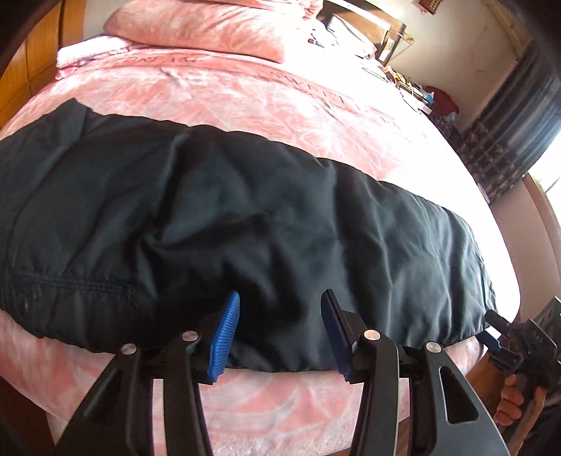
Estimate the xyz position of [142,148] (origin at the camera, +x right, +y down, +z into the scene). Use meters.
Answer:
(-0.115, -0.075, 0.141)

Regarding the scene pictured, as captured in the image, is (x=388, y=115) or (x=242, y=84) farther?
(x=388, y=115)

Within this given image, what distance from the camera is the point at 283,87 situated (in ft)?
1.129

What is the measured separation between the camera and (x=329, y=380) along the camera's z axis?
0.135 m

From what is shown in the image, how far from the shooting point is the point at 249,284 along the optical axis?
131 millimetres

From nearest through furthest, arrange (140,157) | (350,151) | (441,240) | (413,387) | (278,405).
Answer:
(413,387)
(278,405)
(140,157)
(441,240)
(350,151)

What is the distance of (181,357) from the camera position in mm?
64

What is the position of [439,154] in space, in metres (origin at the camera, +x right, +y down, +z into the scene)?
(0.503, -0.266, 0.506)

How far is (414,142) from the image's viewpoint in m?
0.448

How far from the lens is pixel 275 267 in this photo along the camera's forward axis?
5.62 inches

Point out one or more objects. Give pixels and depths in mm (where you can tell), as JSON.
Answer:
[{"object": "pink bed", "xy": [280, 91], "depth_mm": 328}, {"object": "curtain", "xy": [508, 122]}]

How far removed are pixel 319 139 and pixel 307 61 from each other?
559 millimetres

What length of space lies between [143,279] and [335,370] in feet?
0.498

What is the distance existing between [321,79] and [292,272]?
22.77 inches

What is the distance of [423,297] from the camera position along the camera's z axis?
0.554ft

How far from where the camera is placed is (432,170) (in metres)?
0.401

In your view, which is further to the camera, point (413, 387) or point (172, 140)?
point (172, 140)

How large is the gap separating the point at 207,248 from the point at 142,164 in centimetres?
8.9
